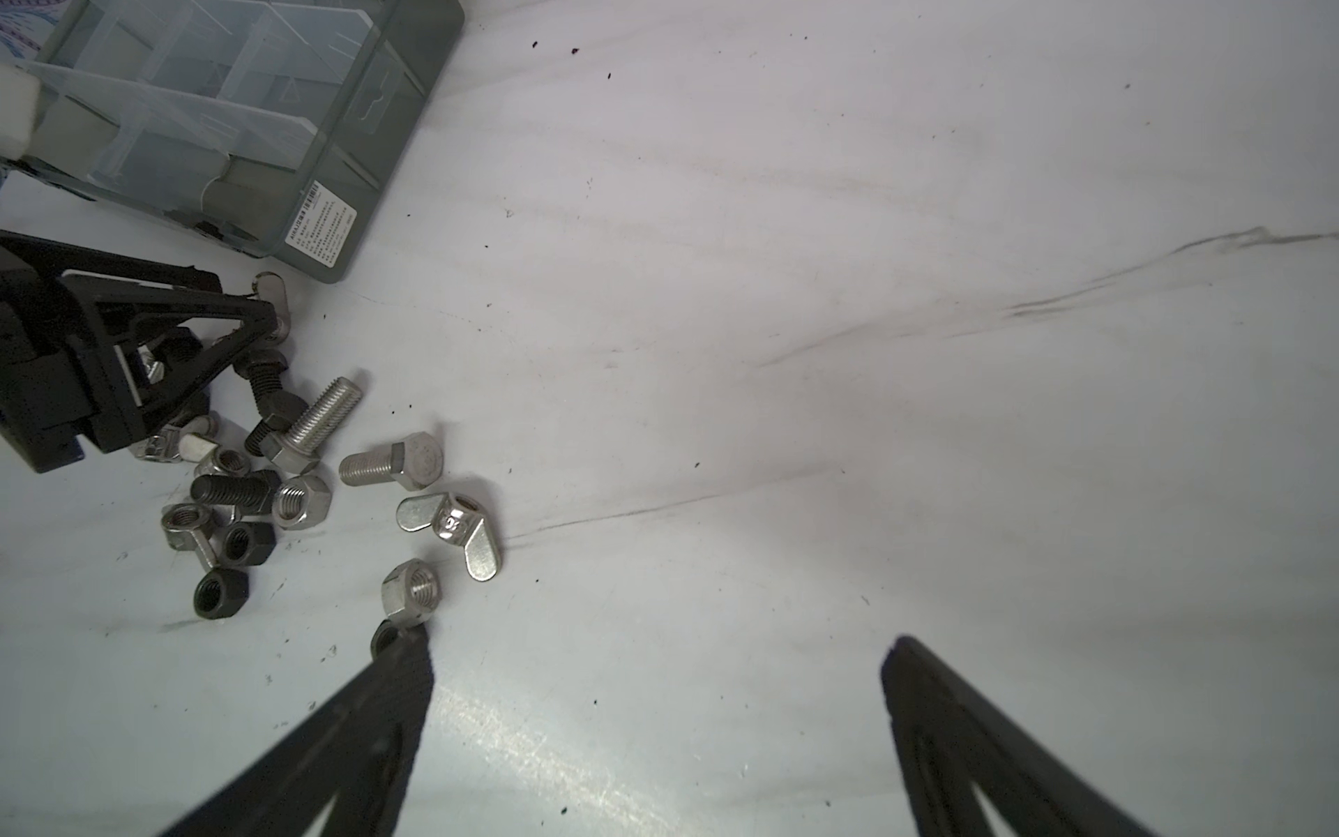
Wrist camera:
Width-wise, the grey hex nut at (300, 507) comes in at 29mm.
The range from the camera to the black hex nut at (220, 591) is 247mm.
